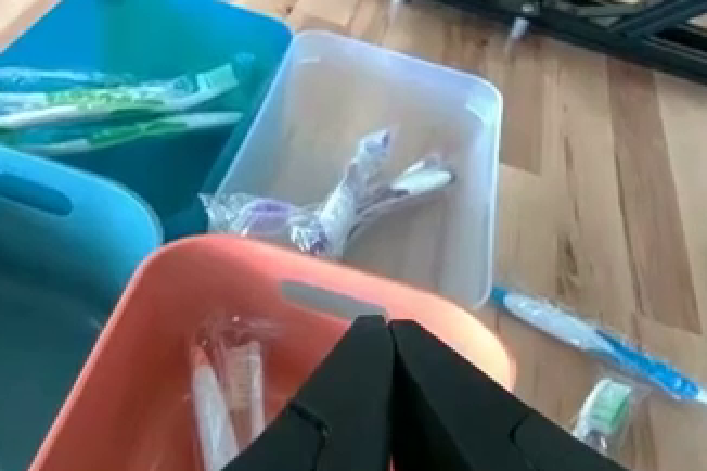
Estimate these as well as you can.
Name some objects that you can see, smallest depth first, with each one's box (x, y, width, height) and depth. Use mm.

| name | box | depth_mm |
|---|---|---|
| green toothbrush | [573, 378, 62, 76] | 341 |
| green toothbrush | [7, 113, 234, 43] | 350 |
| clear plastic bin | [217, 30, 286, 278] | 439 |

